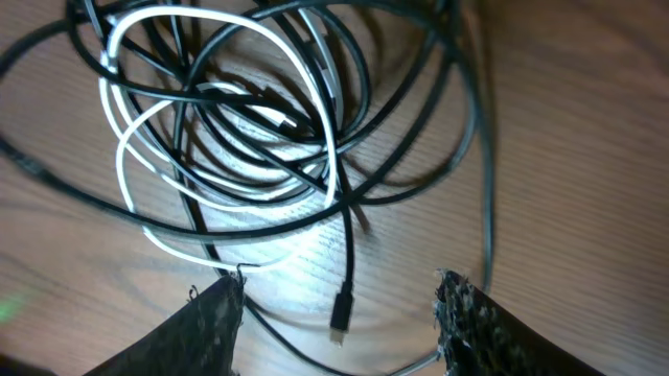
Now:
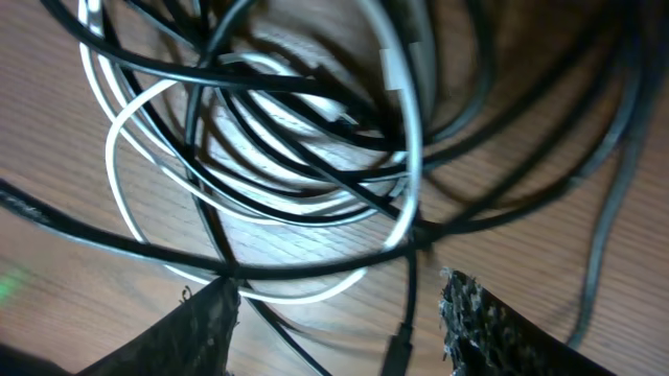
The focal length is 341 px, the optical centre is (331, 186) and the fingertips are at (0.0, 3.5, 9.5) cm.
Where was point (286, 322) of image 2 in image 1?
[260, 305]
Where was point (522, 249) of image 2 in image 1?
[432, 219]
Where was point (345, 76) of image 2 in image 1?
[285, 95]
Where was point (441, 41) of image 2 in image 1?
[347, 67]
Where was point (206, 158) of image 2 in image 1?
[190, 160]
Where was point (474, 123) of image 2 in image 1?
[365, 119]
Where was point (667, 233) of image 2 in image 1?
[531, 198]
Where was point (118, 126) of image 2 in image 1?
[125, 141]
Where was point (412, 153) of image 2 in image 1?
[328, 139]
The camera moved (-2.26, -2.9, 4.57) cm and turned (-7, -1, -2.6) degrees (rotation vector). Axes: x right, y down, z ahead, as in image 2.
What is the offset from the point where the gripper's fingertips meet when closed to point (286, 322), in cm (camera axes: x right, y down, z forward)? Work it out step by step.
Same point in image 1: (260, 305)
Lens distortion: small
Corrected for the turn = (260, 305) rotated by (7, 1, 2.6) degrees = (264, 257)
Shift in y = 257 - 322 = -65 px
Pixels from centre = 257 - 186 = 71 px
Depth = (focal length · move down - pixels from centre · move ahead) / shift = (341 · (-2.9) - 71 · 4.57) / (-65) = (-988.9 - 324.47) / (-65) = -1313.37 / (-65) = 20.2 cm
Right of the camera = (x - centre x) · depth / focal length = (286 - 331) · 20.2 / 341 = -2.7 cm
Down from the camera = (y - centre y) · depth / focal length = (322 - 186) · 20.2 / 341 = 8.1 cm
From the fingertips = (right, down, depth) - fingertips = (-2.7, 8.1, 20.2) - (0.0, 3.5, 9.5) = (-2.7, 4.6, 10.7) cm
If I closed now, would that point be between the fingertips? no
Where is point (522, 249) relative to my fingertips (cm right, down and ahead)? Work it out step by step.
Same point in image 1: (432, 219)
Lens distortion: small
Corrected for the turn = (432, 219) rotated by (7, 1, 2.6) degrees = (437, 182)
Shift in x = 437 - 522 = -85 px
Pixels from centre = 437 - 331 = 106 px
Depth = (focal length · move right - pixels from centre · move ahead) / shift = (341 · (-2.26) - 106 · 4.57) / (-85) = (-770.66 - 484.42) / (-85) = -1255.08 / (-85) = 14.8 cm
Right of the camera = (x - centre x) · depth / focal length = (522 - 331) · 14.8 / 341 = 8.3 cm
Down from the camera = (y - centre y) · depth / focal length = (249 - 186) · 14.8 / 341 = 2.7 cm
From the fingertips = (right, down, depth) - fingertips = (8.3, 2.7, 14.8) - (0.0, 3.5, 9.5) = (8.3, -0.8, 5.3) cm
If I closed now, would that point be between the fingertips? no
